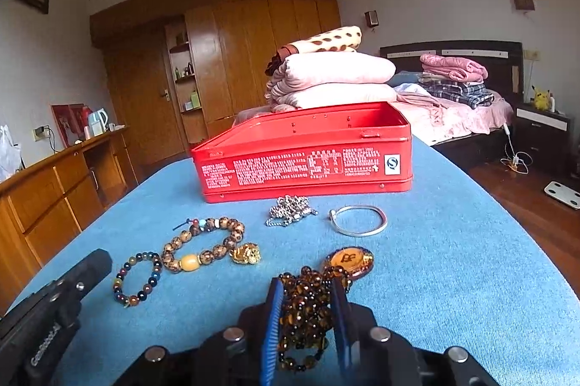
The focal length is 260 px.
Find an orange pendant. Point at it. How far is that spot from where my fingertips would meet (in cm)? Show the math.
Where the fingertips would meet: at (308, 294), depth: about 12.9 cm
Orange pendant: at (348, 260), depth: about 16.1 cm
Forward = object depth - fingertip depth = 16.1 - 12.9 = 3.2 cm
Right of the fingertips: about 2.5 cm
Down from the fingertips: about -1.3 cm
Total distance = sqrt(forward^2 + right^2 + down^2) = sqrt(3.2^2 + 2.5^2 + (-1.3)^2) = 4.3 cm
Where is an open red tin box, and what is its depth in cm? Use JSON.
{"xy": [306, 162], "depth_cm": 25.5}
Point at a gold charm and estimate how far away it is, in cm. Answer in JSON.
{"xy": [245, 254], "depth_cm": 18.9}
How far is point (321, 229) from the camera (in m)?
0.215
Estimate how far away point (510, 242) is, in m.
0.155
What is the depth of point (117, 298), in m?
0.166
